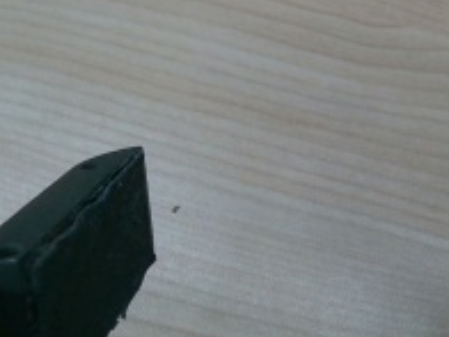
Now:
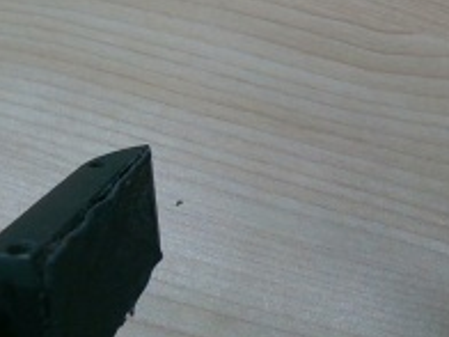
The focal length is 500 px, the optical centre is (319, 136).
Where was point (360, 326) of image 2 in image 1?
[349, 319]
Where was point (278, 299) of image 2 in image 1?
[267, 293]
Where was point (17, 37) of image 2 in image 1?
[2, 33]
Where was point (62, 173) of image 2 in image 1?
[49, 169]
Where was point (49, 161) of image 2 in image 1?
[35, 157]
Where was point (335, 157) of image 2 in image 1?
[324, 150]
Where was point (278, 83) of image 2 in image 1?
[266, 78]
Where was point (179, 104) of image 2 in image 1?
[167, 99]
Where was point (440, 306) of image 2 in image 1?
[429, 298]
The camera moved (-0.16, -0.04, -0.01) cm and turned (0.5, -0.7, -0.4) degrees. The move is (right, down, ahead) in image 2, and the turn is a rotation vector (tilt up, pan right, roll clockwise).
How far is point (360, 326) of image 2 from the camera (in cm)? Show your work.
Match in image 1: (349, 319)
Lens distortion: small
With the camera's turn undone = (349, 319) rotated by (-0.5, 0.7, 0.4) degrees = (354, 324)
Shift in x = 354 - 360 = -6 px, too small to triangulate
Depth ≈ 12.7 cm
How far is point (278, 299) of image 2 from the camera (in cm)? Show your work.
Match in image 1: (267, 293)
Lens distortion: small
With the camera's turn undone = (267, 293) rotated by (-0.5, 0.7, 0.4) degrees = (272, 297)
Shift in x = 272 - 278 = -6 px, too small to triangulate
Depth ≈ 13.0 cm
